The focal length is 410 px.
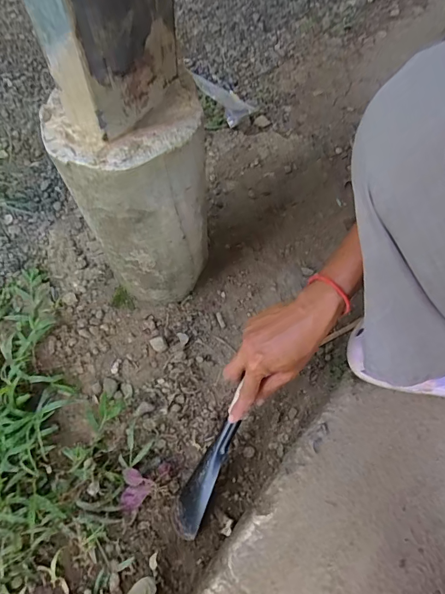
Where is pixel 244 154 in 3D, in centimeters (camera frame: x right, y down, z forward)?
(4.1, -26.9, 78.1)

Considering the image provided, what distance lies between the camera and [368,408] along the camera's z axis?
0.52 meters

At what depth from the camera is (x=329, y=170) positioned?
76.5 cm

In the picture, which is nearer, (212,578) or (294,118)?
(212,578)

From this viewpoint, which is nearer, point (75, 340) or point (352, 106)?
point (75, 340)

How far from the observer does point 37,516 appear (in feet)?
1.69

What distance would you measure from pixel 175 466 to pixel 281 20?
39.85 inches

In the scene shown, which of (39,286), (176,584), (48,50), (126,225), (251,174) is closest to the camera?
(48,50)

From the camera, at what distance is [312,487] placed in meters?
0.49

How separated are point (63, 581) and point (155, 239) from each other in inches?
17.11

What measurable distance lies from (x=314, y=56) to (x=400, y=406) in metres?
0.78

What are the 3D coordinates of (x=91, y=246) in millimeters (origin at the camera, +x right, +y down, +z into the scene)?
(-220, -84, 691)

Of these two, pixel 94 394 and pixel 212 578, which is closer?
pixel 212 578

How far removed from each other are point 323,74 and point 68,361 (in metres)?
0.77

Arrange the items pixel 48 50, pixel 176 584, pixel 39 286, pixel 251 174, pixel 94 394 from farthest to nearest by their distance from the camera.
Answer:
1. pixel 251 174
2. pixel 39 286
3. pixel 94 394
4. pixel 176 584
5. pixel 48 50

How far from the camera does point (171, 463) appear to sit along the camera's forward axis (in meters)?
0.57

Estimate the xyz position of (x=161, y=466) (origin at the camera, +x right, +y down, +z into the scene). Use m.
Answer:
(-0.081, 0.226, 0.551)

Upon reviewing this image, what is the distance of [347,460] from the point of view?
1.639 ft

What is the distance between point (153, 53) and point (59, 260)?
0.42m

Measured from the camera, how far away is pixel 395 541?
1.550 ft

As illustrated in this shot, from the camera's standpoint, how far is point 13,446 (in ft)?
1.74

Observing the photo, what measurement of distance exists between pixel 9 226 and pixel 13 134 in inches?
7.94

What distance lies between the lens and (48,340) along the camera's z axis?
619 mm
